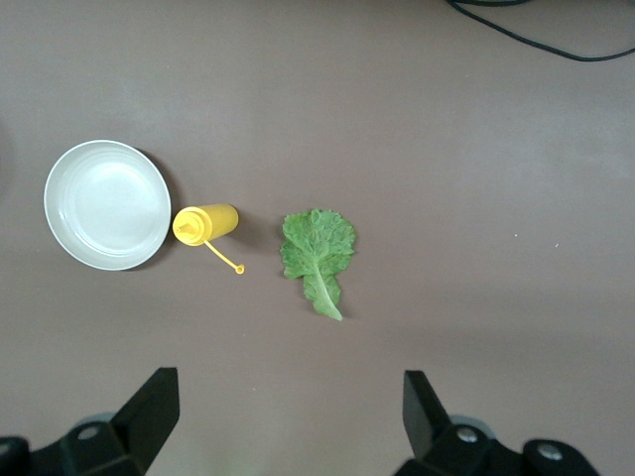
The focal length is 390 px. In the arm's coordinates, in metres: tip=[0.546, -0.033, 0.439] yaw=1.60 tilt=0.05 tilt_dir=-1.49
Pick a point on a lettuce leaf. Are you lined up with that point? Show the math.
Lettuce leaf: pixel (316, 250)
Spot straight below the gripper: (323, 245)
Offset right in the image ~ -0.012 m
Offset up in the image ~ -0.007 m
Image right, in the arm's axes = (cos(yaw), sin(yaw)) = (cos(1.60), sin(1.60)) = (-0.029, 1.000)
Image up, in the arm's axes = (-sin(yaw), cos(yaw)) = (-1.000, -0.029)
Move = offset right * image right + offset up * image up = -0.012 * (-0.029, 1.000) + (-0.007) * (-1.000, -0.029) = (0.007, -0.012) m
New position = tip + move = (0.546, -0.033) + (0.007, -0.012) = (0.553, -0.045) m
Length of the move = sqrt(0.007**2 + (-0.012)**2) = 0.014 m
Lined up (within 0.02 m)? 0.014 < 0.02, so yes
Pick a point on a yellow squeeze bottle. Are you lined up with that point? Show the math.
Yellow squeeze bottle: pixel (196, 225)
Spot straight below the gripper: (323, 245)
Offset right in the image ~ -0.149 m
Offset up in the image ~ 0.043 m
Image right, in the arm's axes = (cos(yaw), sin(yaw)) = (cos(1.60), sin(1.60)) = (-0.029, 1.000)
Image up, in the arm's axes = (-sin(yaw), cos(yaw)) = (-1.000, -0.029)
Move = offset right * image right + offset up * image up = -0.149 * (-0.029, 1.000) + 0.043 * (-1.000, -0.029) = (-0.039, -0.150) m
New position = tip + move = (0.546, -0.033) + (-0.039, -0.150) = (0.507, -0.183) m
Length of the move = sqrt((-0.039)**2 + (-0.150)**2) = 0.155 m
Lined up (within 0.02 m)? 0.155 >= 0.02, so no
